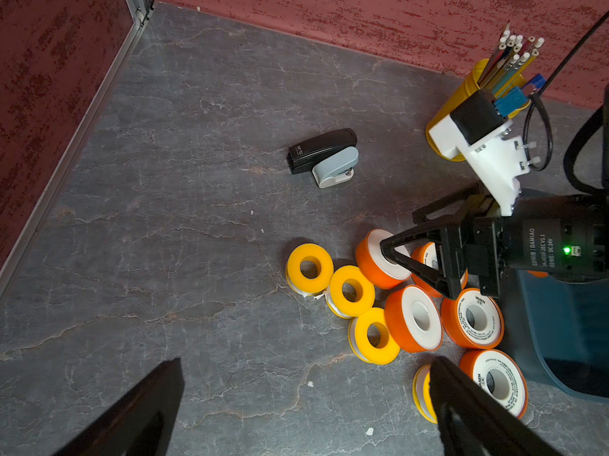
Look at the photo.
Are the camera and the point at (345, 190) less than 0.8 m apart? Yes or no?
Yes

How far back from the point at (81, 439) is the point at (60, 277) along the optical axis? A rough figure will do. Use a full sentence.
The range offset of the point at (60, 277) beyond the point at (81, 439) is 0.22 m.

Camera-to-point at (15, 277) range? A rough figure will do. Use a full sentence.
The point at (15, 277) has a depth from the camera of 0.28 m.

